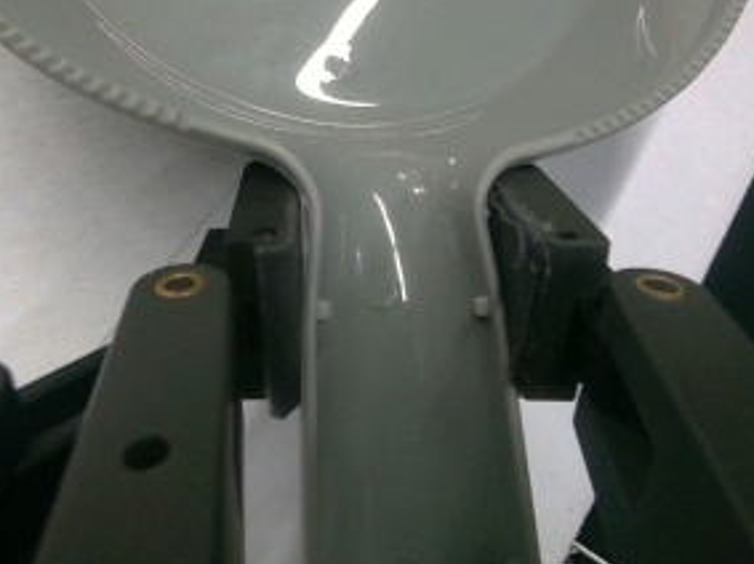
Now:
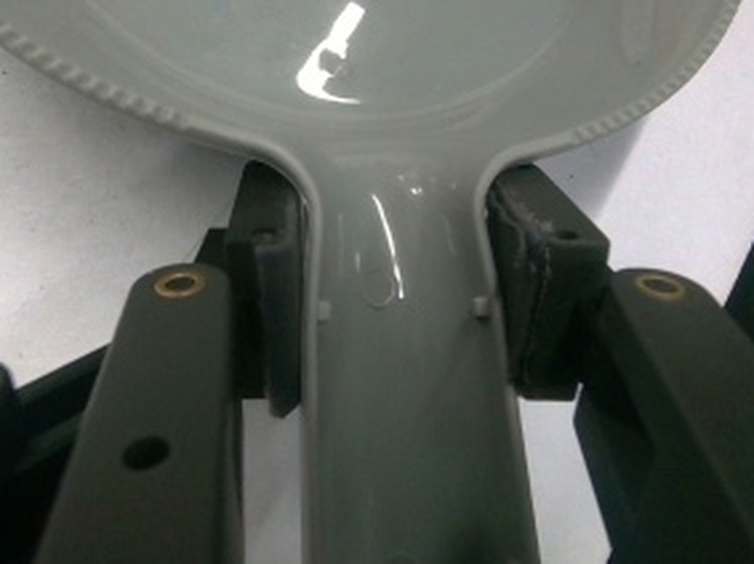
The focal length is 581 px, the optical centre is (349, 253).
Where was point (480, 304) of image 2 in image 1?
moved
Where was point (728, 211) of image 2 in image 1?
[715, 177]
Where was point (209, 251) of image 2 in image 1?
on the gripper
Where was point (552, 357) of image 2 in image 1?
on the gripper
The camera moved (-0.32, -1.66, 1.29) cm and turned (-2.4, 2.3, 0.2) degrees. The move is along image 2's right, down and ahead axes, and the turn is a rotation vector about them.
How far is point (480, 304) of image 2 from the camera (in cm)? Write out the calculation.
In image 1: it moved, so can't triangulate
Estimated depth ≈ 8.9 cm
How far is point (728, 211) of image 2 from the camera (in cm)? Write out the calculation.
In image 1: (715, 177)
Lens distortion: small
Without the rotation = (715, 177) rotated by (2.4, -2.3, -0.2) degrees = (685, 153)
Shift in y = 153 - 211 = -58 px
Pixels from centre = 153 - 253 = -100 px
Depth = (focal length × move down - pixels from centre × move ahead) / shift = (581 × (-1.66) - (-100) × 1.29) / (-58) = (-964.46 - (-129)) / (-58) = -835.46 / (-58) = 14.4 cm
